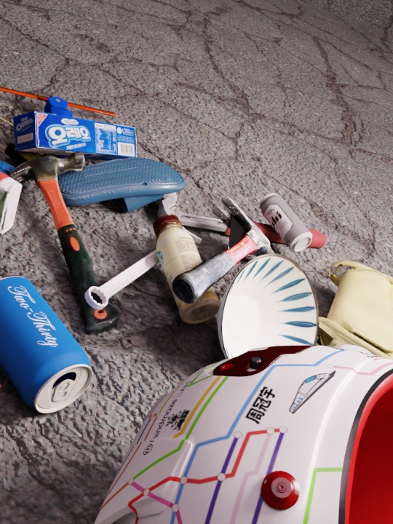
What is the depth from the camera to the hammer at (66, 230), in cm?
91.9
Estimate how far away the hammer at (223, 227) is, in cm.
113.1
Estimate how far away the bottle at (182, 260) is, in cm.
92.9
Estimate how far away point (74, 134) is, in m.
1.05
